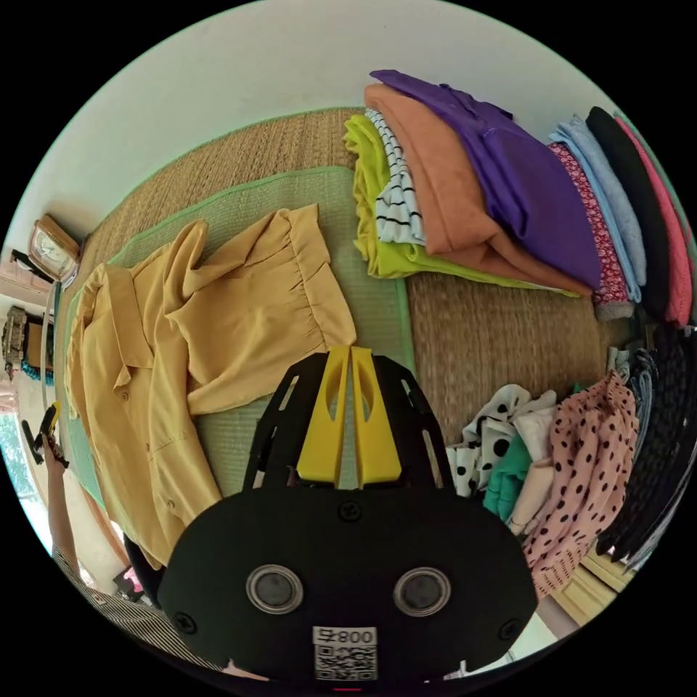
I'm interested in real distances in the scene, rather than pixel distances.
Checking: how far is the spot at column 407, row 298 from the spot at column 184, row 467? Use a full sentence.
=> As the crow flies, the spot at column 407, row 298 to the spot at column 184, row 467 is 32.2 cm.
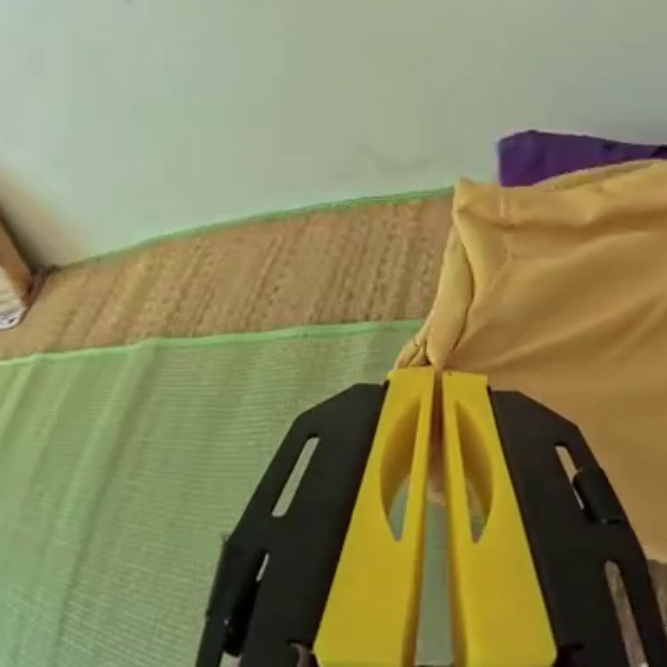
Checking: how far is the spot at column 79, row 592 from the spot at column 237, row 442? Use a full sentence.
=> As the crow flies, the spot at column 79, row 592 to the spot at column 237, row 442 is 24.0 cm.
